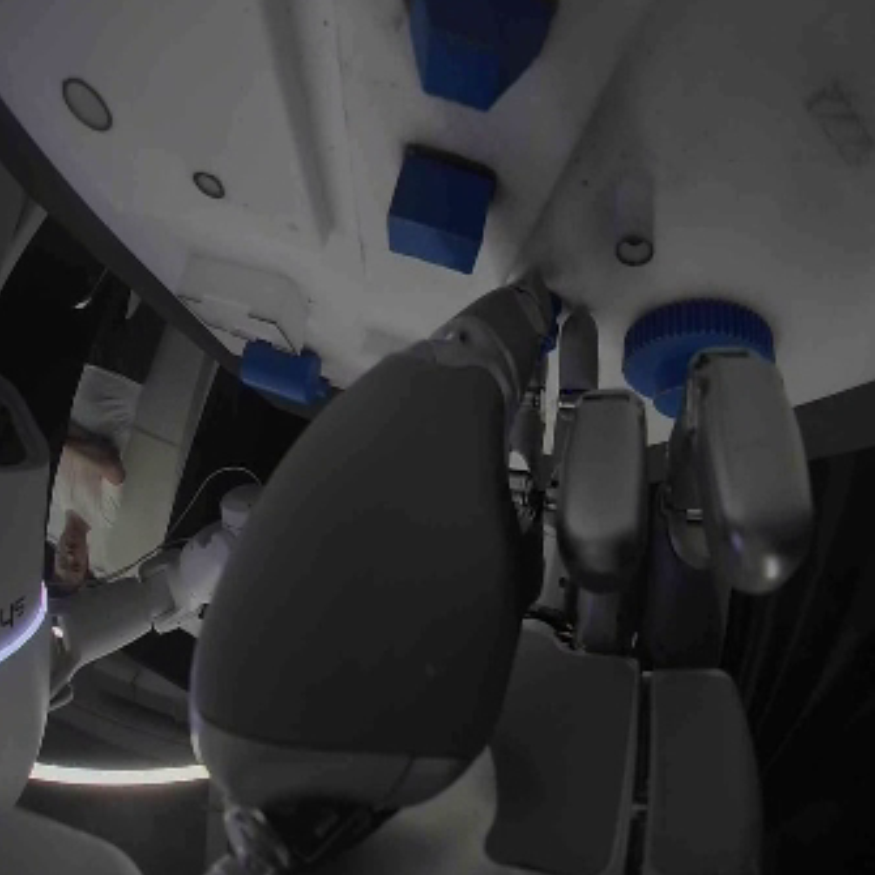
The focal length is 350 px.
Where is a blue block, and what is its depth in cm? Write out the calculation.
Location: (440, 207)
Edge pixels: (395, 197), (483, 222)
Size in the image = sqrt((483 - 395)^2 + (222 - 197)^2) = 91 px
Physical size ≈ 2.0 cm
Distance = focal length * physical size / size in the image = 350 * 2.0 / 91 = 7.7 cm
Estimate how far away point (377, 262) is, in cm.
11.7
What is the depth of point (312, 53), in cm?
6.1
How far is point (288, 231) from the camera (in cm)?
11.1
